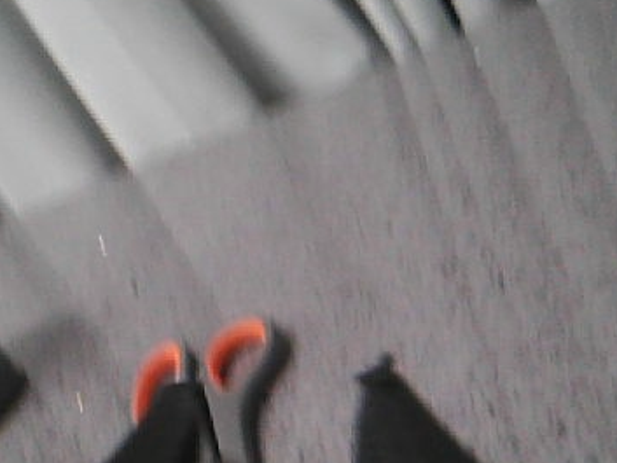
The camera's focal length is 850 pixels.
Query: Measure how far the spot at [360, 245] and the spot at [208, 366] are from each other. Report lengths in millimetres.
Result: 104 mm
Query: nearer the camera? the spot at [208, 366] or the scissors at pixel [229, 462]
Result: The scissors at pixel [229, 462]
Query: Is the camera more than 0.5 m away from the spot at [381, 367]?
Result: No
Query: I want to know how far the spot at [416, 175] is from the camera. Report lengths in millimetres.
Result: 479 mm
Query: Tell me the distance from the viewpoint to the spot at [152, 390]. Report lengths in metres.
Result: 0.405 m
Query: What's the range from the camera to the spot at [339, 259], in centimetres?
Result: 44.0 cm
